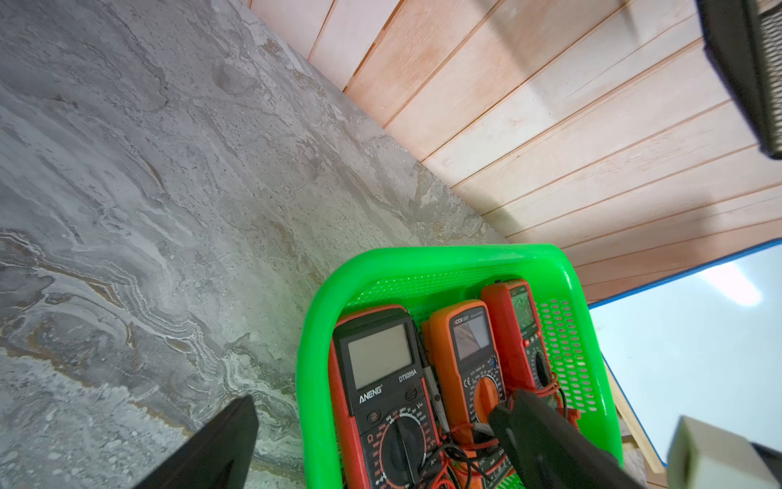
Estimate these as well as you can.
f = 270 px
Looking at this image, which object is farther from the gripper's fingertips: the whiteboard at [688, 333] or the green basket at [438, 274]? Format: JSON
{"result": "whiteboard"}

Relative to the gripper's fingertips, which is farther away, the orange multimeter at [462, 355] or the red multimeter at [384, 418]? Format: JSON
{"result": "orange multimeter"}

